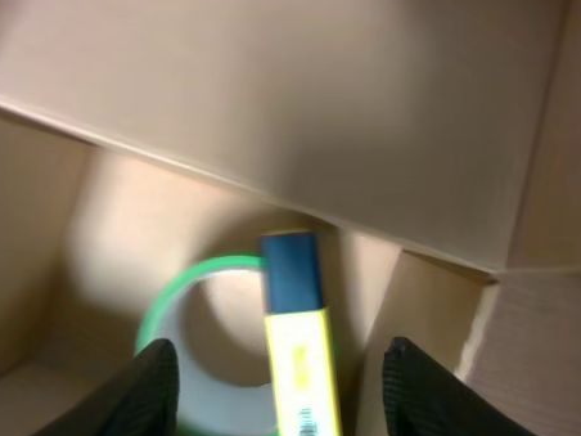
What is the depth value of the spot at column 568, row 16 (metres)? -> 0.149 metres, roughly.
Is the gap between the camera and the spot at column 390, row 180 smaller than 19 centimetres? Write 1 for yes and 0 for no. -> 1
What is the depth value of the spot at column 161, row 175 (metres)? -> It's about 0.232 metres away.
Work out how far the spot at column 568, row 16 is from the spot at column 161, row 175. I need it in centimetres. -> About 19.5 centimetres, straight-line.
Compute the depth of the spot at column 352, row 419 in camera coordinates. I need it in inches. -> 9.0 inches from the camera.
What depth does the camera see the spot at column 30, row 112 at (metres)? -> Estimated at 0.131 metres.
